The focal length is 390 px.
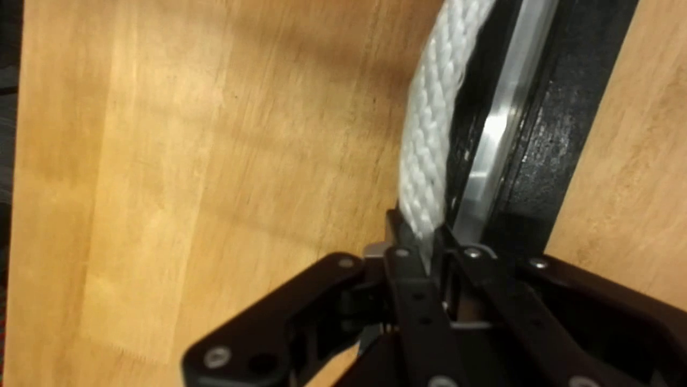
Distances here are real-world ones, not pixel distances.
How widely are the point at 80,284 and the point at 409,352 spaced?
0.309 metres

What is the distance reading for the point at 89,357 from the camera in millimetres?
313

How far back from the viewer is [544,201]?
0.169m

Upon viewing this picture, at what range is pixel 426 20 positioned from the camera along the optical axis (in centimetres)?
21.4

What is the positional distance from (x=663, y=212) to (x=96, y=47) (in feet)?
1.147

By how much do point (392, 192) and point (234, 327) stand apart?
0.159 m

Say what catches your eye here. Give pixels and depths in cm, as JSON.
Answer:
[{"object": "shiny strip", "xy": [494, 123], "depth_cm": 16.7}]

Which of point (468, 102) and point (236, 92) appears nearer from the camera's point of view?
point (468, 102)

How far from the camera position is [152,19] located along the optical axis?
24.1cm

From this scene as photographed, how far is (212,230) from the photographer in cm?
26.7

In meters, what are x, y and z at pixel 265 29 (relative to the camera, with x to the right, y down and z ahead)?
(-0.046, -0.097, 0.230)

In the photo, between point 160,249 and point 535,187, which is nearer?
point 535,187

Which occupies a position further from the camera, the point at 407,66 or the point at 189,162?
the point at 189,162

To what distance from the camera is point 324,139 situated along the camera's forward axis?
0.239 meters

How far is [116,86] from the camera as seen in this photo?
25.5 cm

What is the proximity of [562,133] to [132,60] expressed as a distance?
0.248 m

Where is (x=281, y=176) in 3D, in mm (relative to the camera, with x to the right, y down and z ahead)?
(-41, -12, 249)

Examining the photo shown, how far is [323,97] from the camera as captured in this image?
0.764 feet
